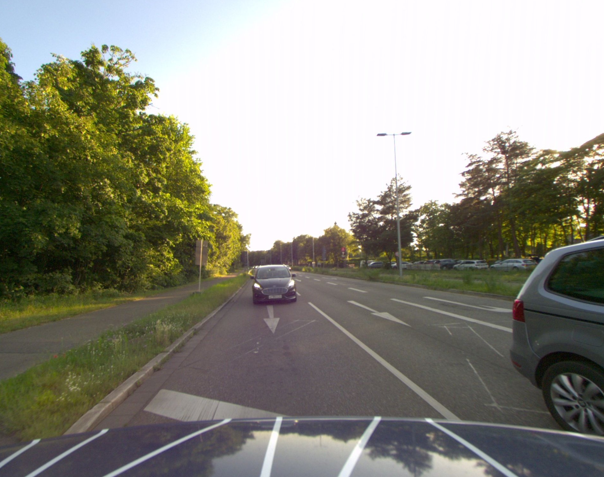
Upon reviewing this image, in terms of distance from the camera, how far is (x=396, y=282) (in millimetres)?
19056

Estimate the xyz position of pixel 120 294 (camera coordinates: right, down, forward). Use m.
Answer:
(-10.07, 3.09, 14.98)

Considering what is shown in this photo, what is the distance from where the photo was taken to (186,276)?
89.4 ft

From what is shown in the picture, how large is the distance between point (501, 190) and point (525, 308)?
5172 cm

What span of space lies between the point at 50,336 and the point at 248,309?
20.5 feet

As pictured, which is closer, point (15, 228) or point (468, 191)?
point (15, 228)

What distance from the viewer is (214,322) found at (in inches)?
350

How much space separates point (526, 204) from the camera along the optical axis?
136 ft

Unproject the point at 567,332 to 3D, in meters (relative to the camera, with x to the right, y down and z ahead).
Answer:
(2.15, 0.78, 2.49)

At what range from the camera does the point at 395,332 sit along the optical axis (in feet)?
22.3

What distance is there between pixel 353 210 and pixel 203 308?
42.3 metres

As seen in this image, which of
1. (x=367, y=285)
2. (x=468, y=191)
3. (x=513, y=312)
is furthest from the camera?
(x=468, y=191)

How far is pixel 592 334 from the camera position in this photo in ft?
7.72

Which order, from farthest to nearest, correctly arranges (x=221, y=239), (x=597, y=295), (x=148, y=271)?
(x=221, y=239) → (x=148, y=271) → (x=597, y=295)

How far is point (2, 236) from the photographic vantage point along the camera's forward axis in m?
9.11

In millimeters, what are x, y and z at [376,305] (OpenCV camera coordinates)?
(2690, 2551, 10873)

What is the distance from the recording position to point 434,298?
12206 millimetres

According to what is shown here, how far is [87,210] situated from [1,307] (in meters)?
6.52

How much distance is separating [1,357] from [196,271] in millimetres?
23955

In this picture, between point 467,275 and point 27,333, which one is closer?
point 27,333

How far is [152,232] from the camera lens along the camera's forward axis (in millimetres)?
18995

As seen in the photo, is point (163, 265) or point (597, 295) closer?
point (597, 295)

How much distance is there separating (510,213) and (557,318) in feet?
165
